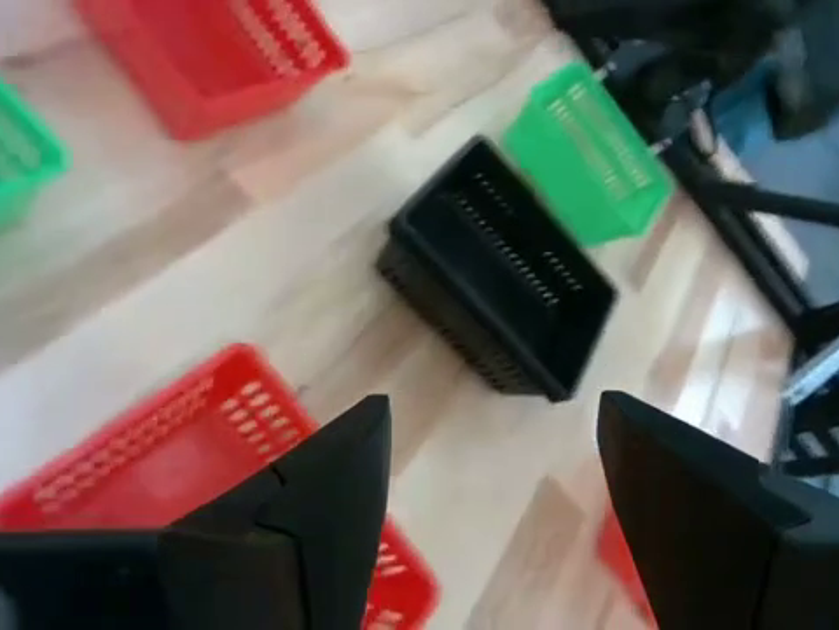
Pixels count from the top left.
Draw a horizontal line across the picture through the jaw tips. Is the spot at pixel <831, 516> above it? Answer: No.
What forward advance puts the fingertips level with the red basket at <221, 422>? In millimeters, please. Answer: About 157 mm, forward only.
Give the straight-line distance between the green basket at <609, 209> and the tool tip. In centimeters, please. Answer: 41.2 cm in a straight line.
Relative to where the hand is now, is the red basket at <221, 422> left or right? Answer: Confirmed: left.
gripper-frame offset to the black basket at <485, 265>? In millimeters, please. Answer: Move 21 mm right, 51 mm down and 322 mm forward.
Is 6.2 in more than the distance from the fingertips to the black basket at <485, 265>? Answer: No
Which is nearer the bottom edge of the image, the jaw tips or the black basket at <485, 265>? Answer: The jaw tips are closer to the bottom edge than the black basket at <485, 265>.
